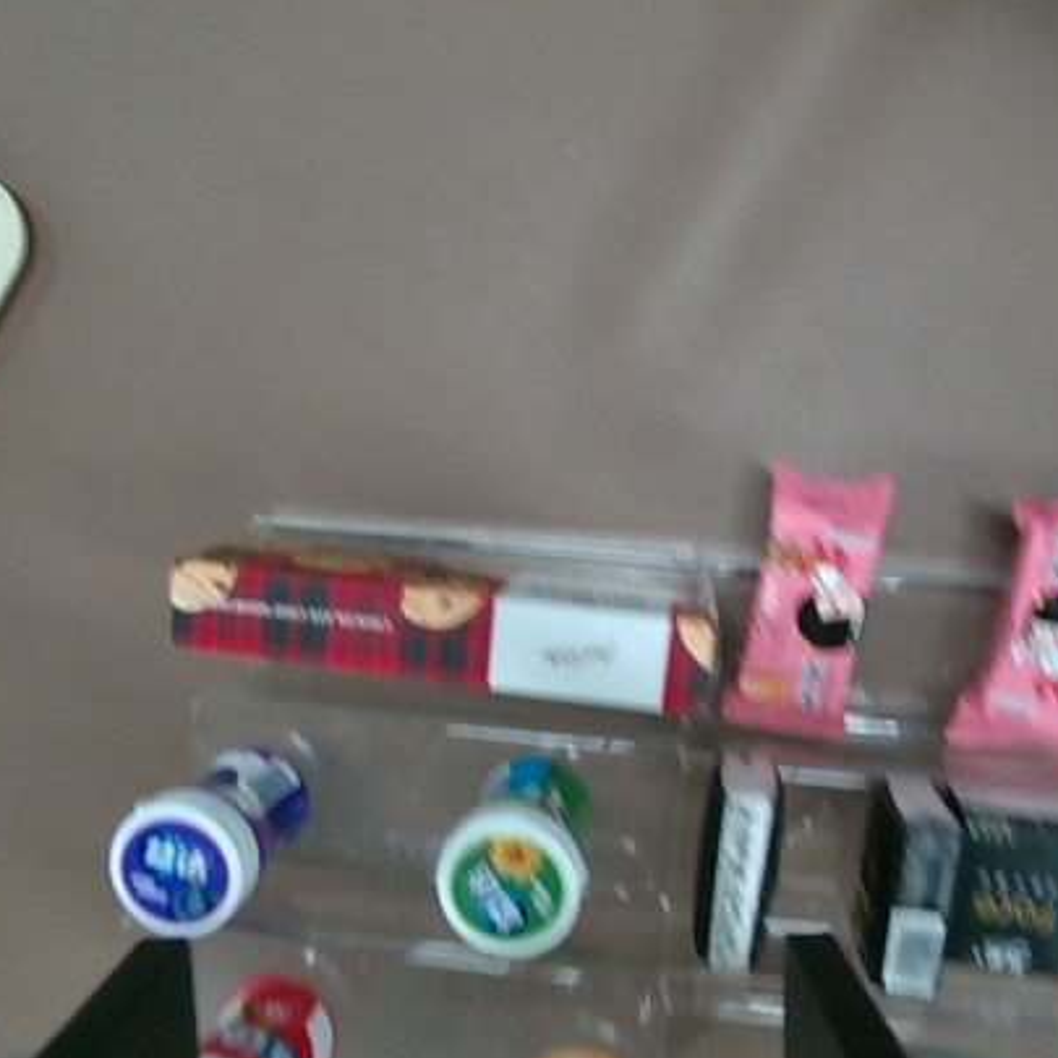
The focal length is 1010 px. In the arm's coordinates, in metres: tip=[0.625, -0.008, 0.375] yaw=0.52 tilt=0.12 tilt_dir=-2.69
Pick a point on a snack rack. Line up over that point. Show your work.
Snack rack: at (761, 993)
Where the gripper would land: (620, 650)
Error right in the picture: about 0.060 m
Error up in the picture: about -0.155 m
Picture right, in the arm's axes = (cos(yaw), sin(yaw)) = (cos(0.52), sin(0.52)) = (0.868, 0.497)
Picture up, in the arm's axes = (-sin(yaw), cos(yaw)) = (-0.497, 0.868)
Move = error right * picture right + error up * picture up = 0.060 * (0.868, 0.497) + (-0.155) * (-0.497, 0.868) = (0.129, -0.105) m
New position = tip + move = (0.625, -0.008) + (0.129, -0.105) = (0.754, -0.113) m
Distance to move = sqrt(0.129^2 + (-0.105)^2) = 0.166 m
Lined up before the move (within 0.02 m)? 0.166 >= 0.02, so no
